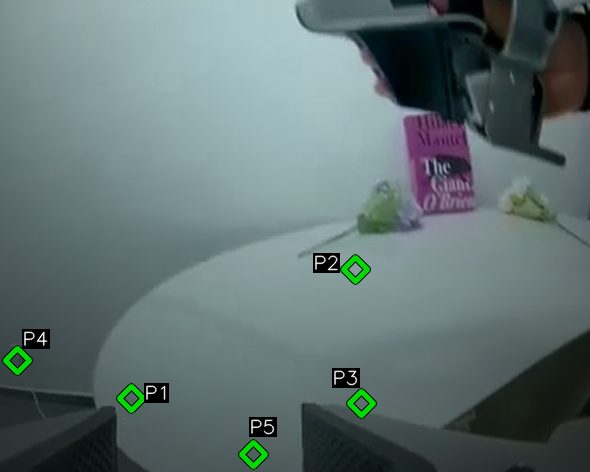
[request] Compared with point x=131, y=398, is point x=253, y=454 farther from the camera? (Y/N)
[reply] N
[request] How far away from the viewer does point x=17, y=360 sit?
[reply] about 721 millimeters
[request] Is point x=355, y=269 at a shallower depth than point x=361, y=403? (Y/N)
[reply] N
